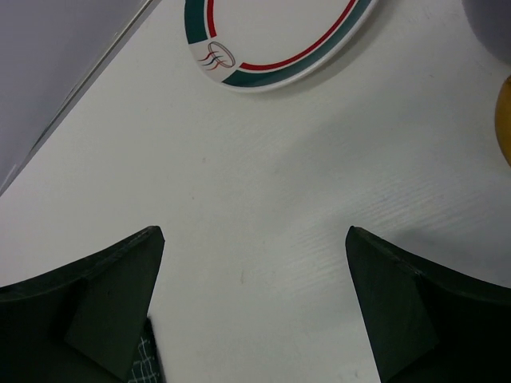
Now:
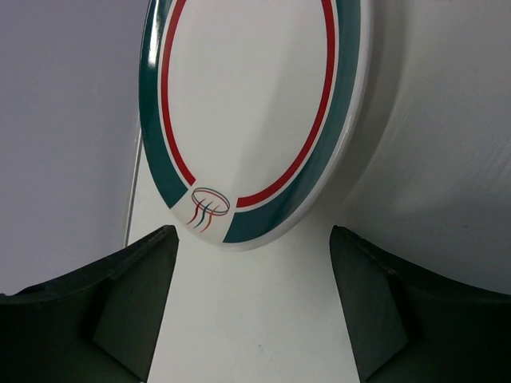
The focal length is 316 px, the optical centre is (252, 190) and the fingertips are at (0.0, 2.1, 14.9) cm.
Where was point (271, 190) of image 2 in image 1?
[266, 67]
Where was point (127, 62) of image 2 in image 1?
out of view
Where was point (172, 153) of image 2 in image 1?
[207, 8]
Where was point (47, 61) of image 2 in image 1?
out of view
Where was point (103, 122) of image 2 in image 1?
out of view
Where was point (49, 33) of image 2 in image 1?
out of view
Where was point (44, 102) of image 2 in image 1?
out of view
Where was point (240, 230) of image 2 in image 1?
[237, 80]
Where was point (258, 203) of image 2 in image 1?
[254, 71]
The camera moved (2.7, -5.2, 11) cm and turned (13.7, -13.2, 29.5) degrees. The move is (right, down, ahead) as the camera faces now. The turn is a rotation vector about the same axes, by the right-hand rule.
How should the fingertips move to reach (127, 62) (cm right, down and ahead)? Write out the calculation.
Same point in image 1: out of view, so can't triangulate
Estimated depth ≈ 31.5 cm
Right of the camera ≈ -12.6 cm
Down from the camera ≈ -12.9 cm
Offset = (right, down, depth) - fingertips = (-12.6, -12.9, 31.5) - (0.0, 2.1, 14.9) = (-12.6, -15.0, 16.6) cm
Would the fingertips close on that exact spot? no
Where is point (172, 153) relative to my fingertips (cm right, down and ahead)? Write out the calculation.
Same point in image 1: (207, 8)
Lens distortion: small
With the camera's turn undone = (207, 8) rotated by (-13.7, 13.2, -29.5) degrees = (222, 121)
Shift in x = 222 - 172 = 50 px
Pixels from centre = 222 - 252 = -30 px
Depth = (focal length * move right - pixels from centre * move ahead) / shift = (316 * 2.7 - (-30) * 11) / 50 = (853.2 - (-330)) / 50 = 1183.2 / 50 = 23.7 cm
Right of the camera = (x - centre x) * depth / focal length = (172 - 252) * 23.7 / 316 = -6.0 cm
Down from the camera = (y - centre y) * depth / focal length = (153 - 190) * 23.7 / 316 = -2.8 cm
Offset = (right, down, depth) - fingertips = (-6.0, -2.8, 23.7) - (0.0, 2.1, 14.9) = (-6.0, -4.9, 8.8) cm
Would the fingertips close on that exact spot? no
